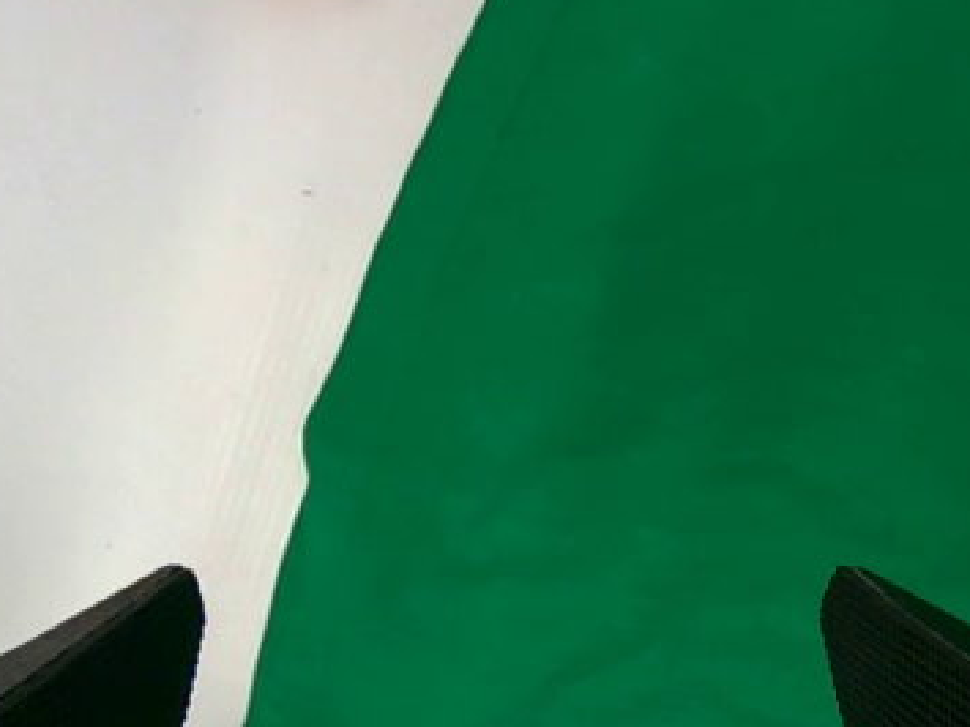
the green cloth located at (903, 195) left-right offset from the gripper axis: 0.106 m to the right
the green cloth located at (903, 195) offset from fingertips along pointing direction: 0.164 m
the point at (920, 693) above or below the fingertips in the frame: below
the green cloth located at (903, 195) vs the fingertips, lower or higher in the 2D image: higher
